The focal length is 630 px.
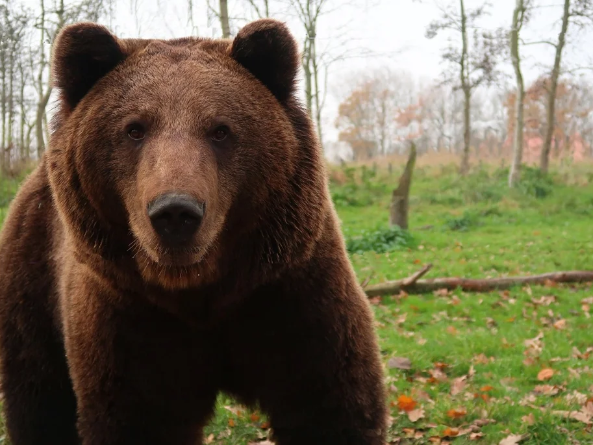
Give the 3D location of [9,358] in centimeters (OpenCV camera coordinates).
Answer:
(-185, 88, 409)

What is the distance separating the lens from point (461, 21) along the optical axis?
2587 cm

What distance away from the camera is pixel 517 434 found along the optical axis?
4.38 meters

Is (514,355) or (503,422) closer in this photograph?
(503,422)

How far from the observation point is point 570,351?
21.6 ft

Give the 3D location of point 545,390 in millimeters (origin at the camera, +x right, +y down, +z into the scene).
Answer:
(2198, 1483, 5495)

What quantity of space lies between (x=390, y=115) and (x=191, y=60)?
51.4 metres

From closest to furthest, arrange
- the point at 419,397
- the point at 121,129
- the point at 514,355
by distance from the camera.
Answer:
the point at 121,129, the point at 419,397, the point at 514,355

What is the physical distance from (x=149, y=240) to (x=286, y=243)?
1.87 feet

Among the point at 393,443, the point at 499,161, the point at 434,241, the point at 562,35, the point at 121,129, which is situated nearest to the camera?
the point at 121,129

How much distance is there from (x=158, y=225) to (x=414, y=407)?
3.41 meters

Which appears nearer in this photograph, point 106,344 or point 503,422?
point 106,344

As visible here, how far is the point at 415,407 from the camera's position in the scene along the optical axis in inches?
193

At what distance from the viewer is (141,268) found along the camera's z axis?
252cm

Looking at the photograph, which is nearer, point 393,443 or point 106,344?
point 106,344

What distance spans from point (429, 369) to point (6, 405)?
377cm

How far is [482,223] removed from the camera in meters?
16.9

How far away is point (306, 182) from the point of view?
8.73 feet

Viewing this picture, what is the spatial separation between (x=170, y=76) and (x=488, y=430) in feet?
11.3

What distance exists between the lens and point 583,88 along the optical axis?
3048 cm

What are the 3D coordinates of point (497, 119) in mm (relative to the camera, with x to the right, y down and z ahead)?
(17927, -9139, 55611)

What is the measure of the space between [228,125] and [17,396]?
8.49 ft

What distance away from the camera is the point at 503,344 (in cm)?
682
